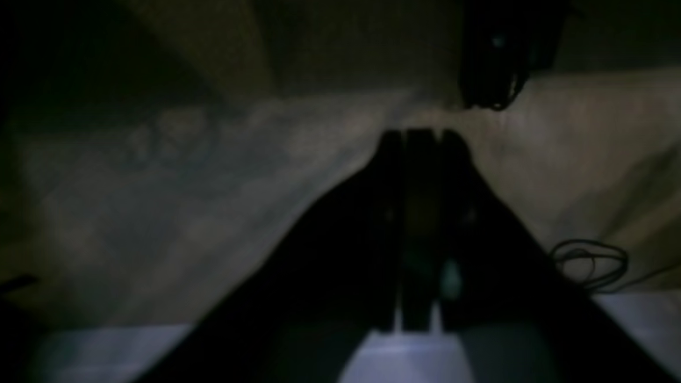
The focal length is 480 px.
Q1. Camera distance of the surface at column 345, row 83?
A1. approximately 55.0 cm

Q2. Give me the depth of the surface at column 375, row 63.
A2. approximately 52.9 cm

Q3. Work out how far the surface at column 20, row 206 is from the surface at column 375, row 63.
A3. approximately 58.0 cm

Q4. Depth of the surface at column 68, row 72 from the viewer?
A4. approximately 58.4 cm

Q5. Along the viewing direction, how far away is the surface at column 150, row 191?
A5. approximately 71.9 cm

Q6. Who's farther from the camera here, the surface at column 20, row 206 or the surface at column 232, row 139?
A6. the surface at column 20, row 206

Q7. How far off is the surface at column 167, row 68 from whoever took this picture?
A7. approximately 56.4 cm

